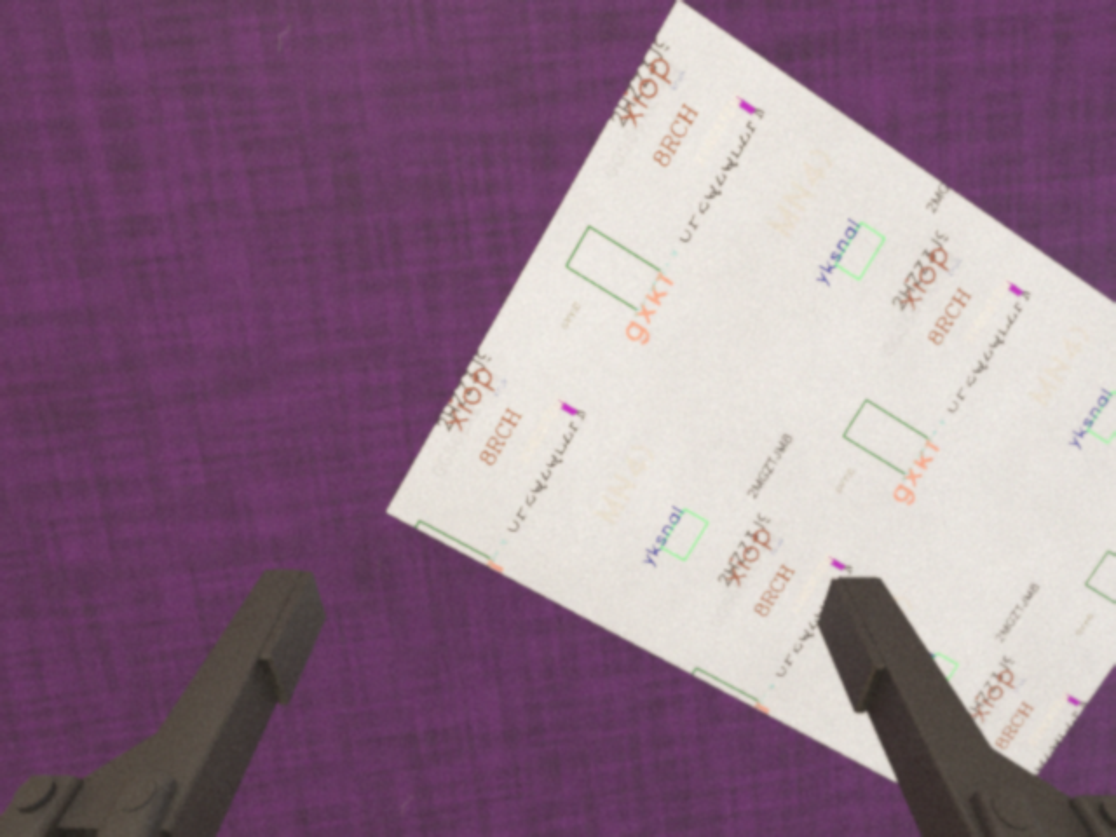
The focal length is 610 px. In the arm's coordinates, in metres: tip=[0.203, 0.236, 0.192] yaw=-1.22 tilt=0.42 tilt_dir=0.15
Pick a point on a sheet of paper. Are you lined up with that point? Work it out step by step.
Sheet of paper: at (792, 412)
Where the gripper would land: (545, 482)
Error right in the picture ≈ 0.096 m
Error up in the picture ≈ 0.026 m
Picture right, in the arm's axes = (cos(yaw), sin(yaw)) = (cos(-1.22), sin(-1.22)) = (0.344, -0.939)
Picture up, in the arm's axes = (-sin(yaw), cos(yaw)) = (0.939, 0.344)
Move = error right · picture right + error up · picture up = 0.096 · (0.344, -0.939) + 0.026 · (0.939, 0.344) = (0.057, -0.081) m
Goal = tip + move = (0.203, 0.236) + (0.057, -0.081) = (0.260, 0.155) m
Length of the move = √(0.057² + (-0.081)²) = 0.099 m
Lined up (within 0.02 m)? 0.099 ≥ 0.02, so no
